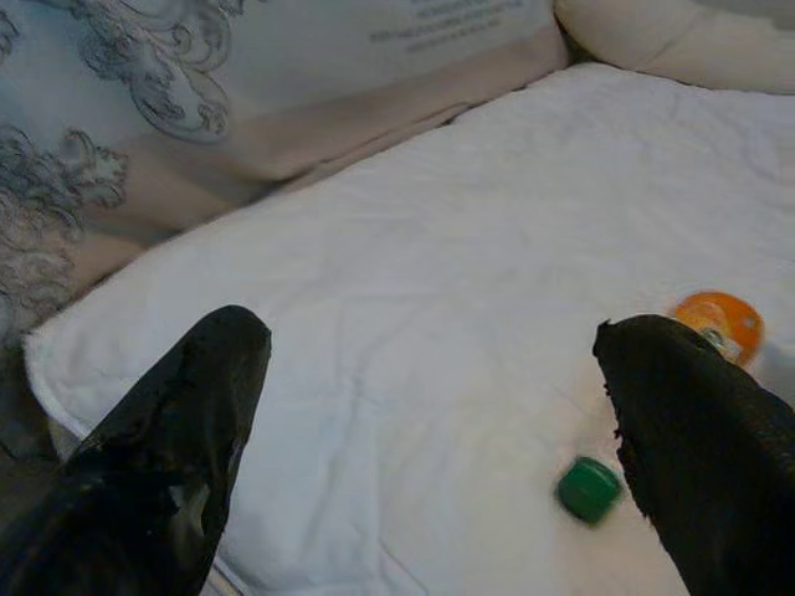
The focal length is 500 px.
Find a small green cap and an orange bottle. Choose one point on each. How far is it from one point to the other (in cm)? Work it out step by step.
Small green cap: pixel (589, 491), depth: about 26.7 cm
Orange bottle: pixel (718, 322), depth: about 31.9 cm
Difference across the image: about 13.5 cm
Depth difference = 31.9 - 26.7 = 5.2 cm
Distance = sqrt(difference across the image^2 + depth difference^2) = sqrt(13.5^2 + 5.2^2) = 14.5 cm
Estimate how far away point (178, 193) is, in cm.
48.4
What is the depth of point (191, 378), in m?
0.072
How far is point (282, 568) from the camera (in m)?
0.290
